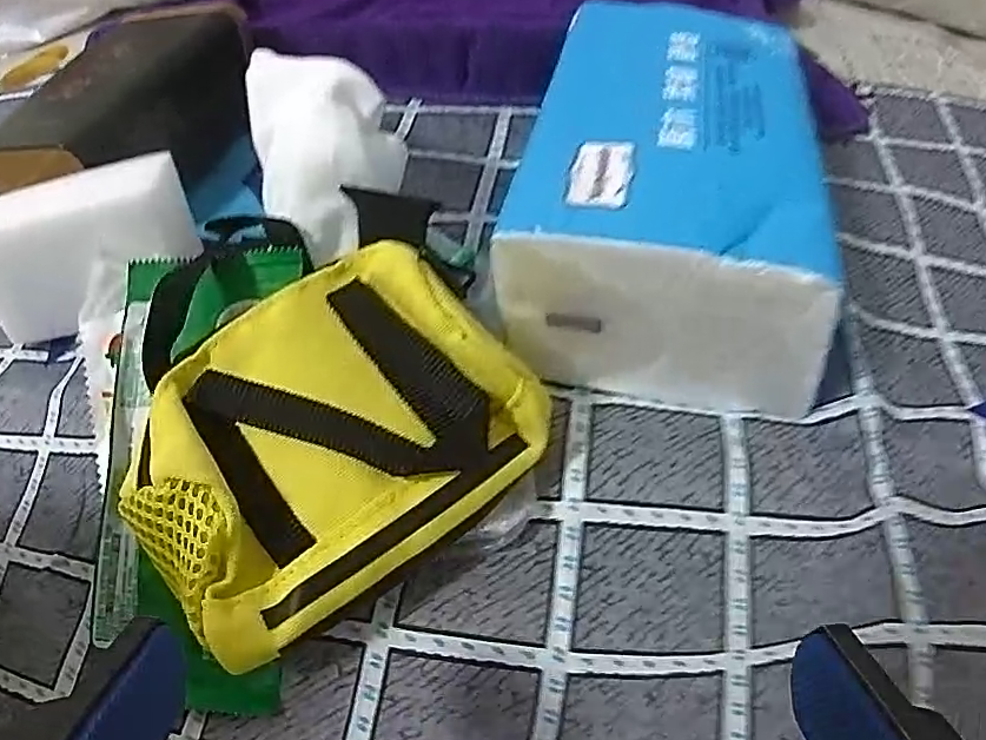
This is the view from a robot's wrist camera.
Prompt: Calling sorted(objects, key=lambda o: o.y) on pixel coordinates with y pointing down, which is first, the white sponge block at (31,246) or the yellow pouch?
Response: The white sponge block.

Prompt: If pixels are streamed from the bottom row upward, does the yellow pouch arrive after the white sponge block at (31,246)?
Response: No.

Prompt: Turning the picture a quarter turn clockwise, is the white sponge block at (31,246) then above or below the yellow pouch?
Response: Above.

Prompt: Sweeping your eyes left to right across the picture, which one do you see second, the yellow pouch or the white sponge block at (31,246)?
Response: The yellow pouch.

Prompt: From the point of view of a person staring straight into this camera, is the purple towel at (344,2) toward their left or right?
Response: Right.

